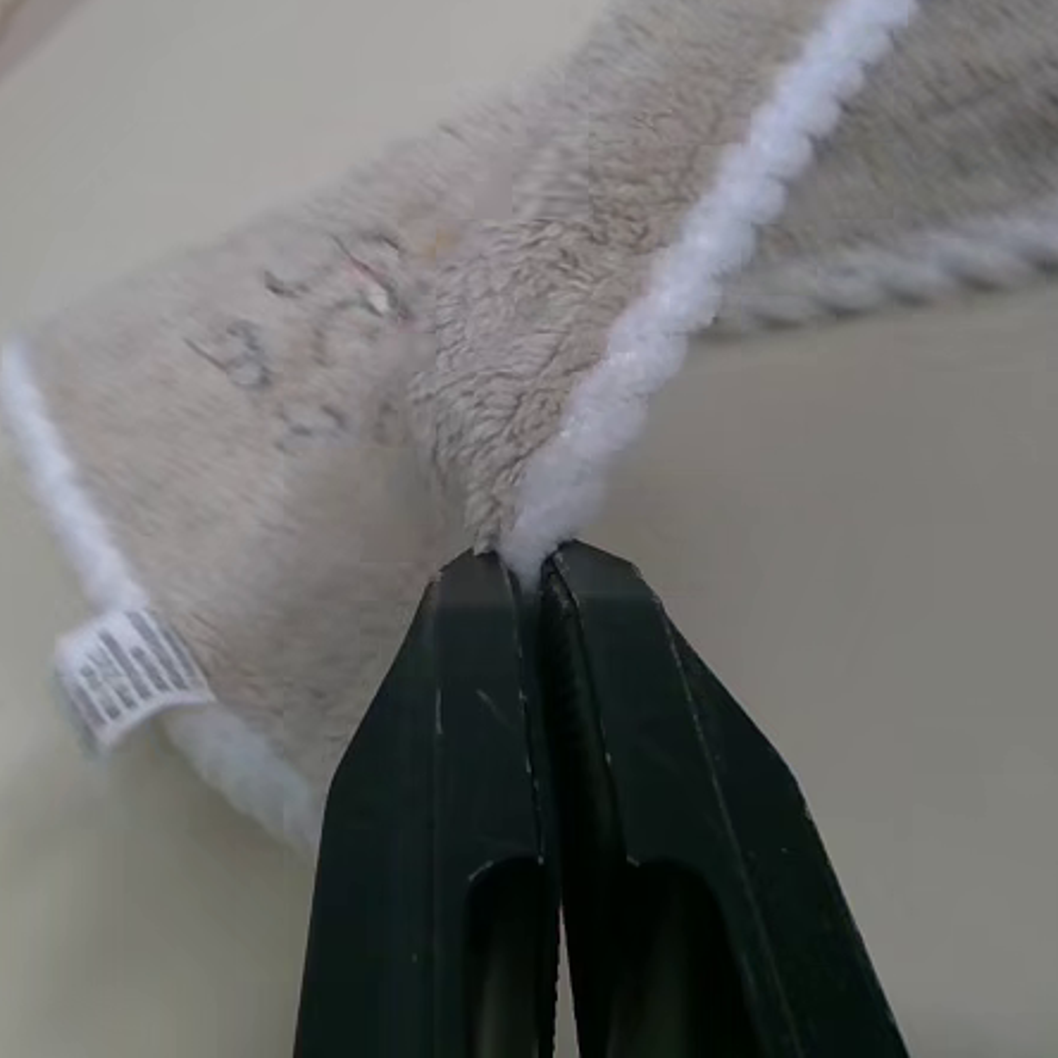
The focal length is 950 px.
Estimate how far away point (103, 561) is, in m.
0.156
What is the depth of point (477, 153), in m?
0.193
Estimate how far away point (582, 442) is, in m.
0.095
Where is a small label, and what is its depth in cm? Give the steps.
Location: (127, 666)
Endpoints: (66, 701), (185, 646)
Apparent size = √((185 - 66)² + (701 - 646)²) = 131 px
Physical size ≈ 1.9 cm
Distance = focal length · physical size / apparent size = 950 · 1.9 / 131 = 13.8 cm
